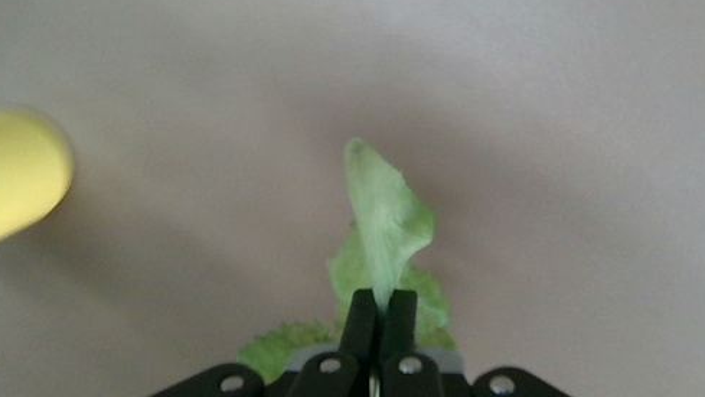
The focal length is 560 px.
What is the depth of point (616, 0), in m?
0.288
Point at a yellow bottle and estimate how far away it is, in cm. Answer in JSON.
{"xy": [15, 155], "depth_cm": 27.0}
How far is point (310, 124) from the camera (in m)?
0.299
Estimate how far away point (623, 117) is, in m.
0.298
